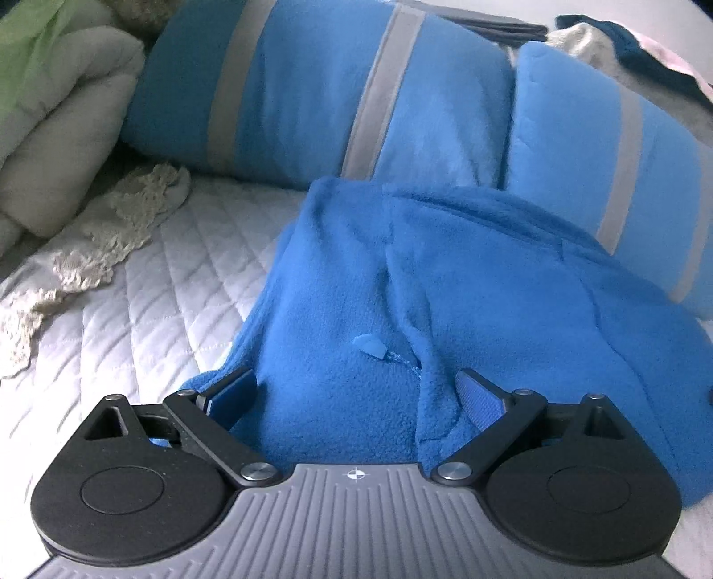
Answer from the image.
Point [517, 173] or point [391, 264], farther from camera?
point [517, 173]

Point [411, 63] or the blue fleece garment at [468, 285], farther from camera?
point [411, 63]

Point [379, 303] or point [540, 90], farther from camera?
point [540, 90]

Point [538, 80] or point [346, 321], farther from camera?
point [538, 80]

